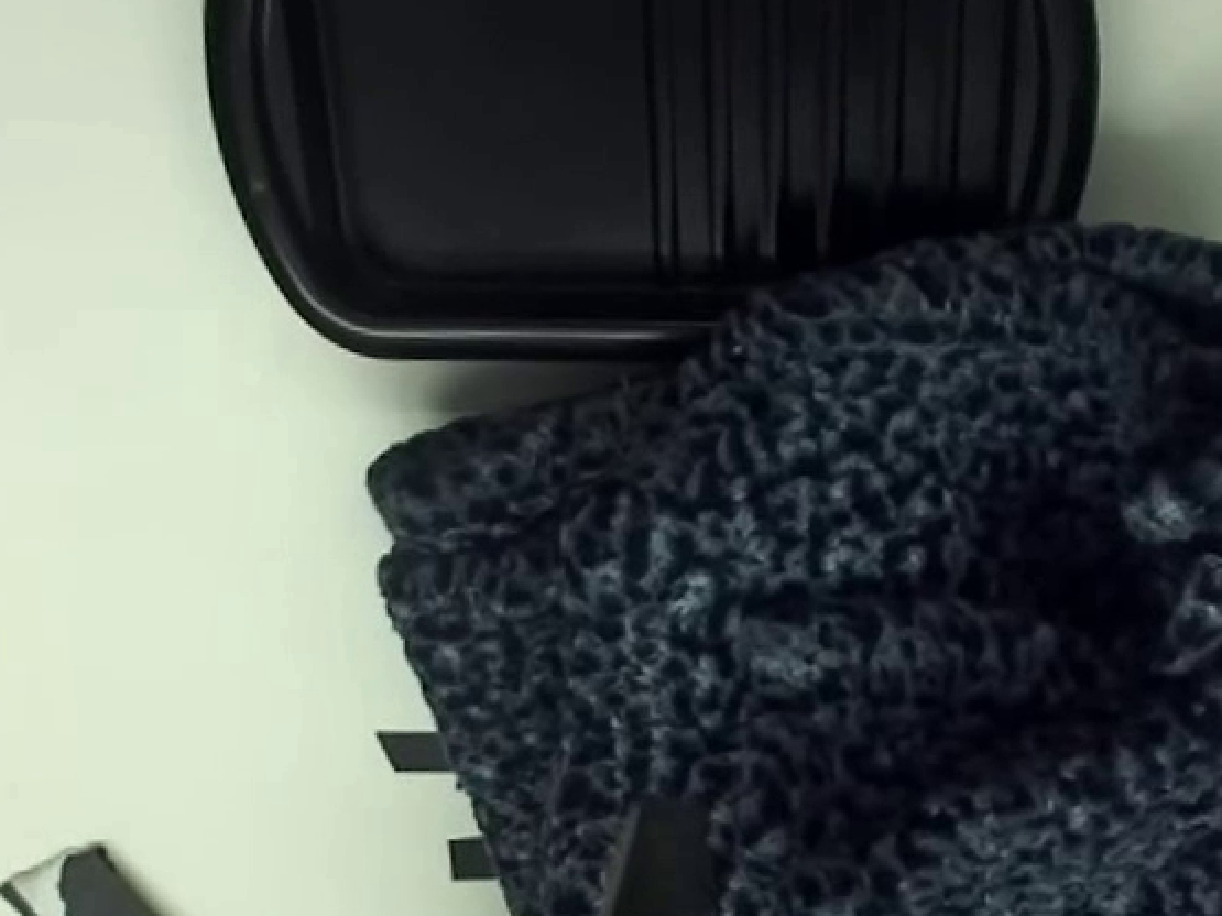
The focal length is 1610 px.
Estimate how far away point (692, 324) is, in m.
0.495
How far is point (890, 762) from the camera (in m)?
0.450
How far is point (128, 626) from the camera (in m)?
0.599
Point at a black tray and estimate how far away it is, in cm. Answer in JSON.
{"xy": [615, 80], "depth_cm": 48.8}
